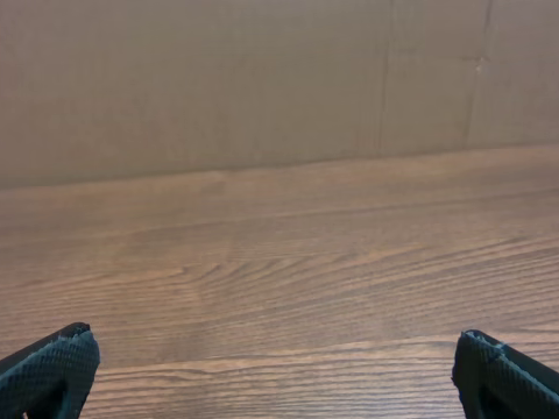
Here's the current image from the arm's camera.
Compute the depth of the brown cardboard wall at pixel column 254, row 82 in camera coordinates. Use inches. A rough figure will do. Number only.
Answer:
22
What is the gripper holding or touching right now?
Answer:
The gripper isn't holding anything; its fingers are apart with nothing between them.
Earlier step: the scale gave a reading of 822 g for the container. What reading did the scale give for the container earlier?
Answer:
822 g
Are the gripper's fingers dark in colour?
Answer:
Yes, they're dark.
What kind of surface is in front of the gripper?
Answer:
A brown wood-grain surface.
